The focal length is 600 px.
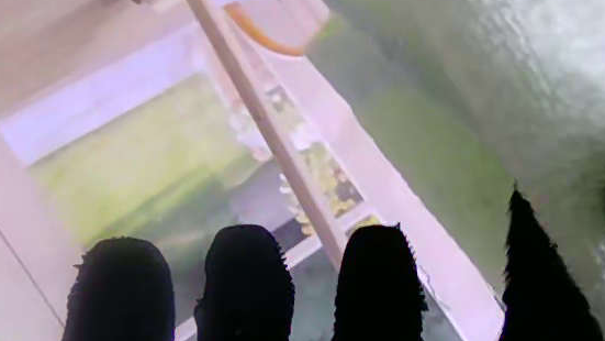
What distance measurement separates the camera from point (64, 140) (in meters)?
0.536

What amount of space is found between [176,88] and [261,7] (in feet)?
0.357

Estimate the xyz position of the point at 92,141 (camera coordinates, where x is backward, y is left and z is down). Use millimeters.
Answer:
(-536, 169, -22)

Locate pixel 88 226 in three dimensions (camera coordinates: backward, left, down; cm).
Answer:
(-51.7, 16.9, 4.7)

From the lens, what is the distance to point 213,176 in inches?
20.72

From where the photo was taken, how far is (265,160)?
0.530m

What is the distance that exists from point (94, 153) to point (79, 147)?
1.3 cm

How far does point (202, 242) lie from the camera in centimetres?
51.1

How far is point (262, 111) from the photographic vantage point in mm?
395

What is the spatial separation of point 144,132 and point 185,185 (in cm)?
5.7

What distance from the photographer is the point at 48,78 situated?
1.626ft

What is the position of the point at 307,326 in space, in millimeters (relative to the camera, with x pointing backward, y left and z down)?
(-491, -6, 128)

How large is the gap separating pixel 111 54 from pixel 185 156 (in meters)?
0.096

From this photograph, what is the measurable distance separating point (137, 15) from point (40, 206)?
0.173 m

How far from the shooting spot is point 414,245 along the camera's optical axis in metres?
0.506

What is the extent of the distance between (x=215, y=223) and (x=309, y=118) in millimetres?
122

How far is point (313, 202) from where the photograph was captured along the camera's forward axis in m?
0.387

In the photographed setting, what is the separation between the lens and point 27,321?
0.499 metres
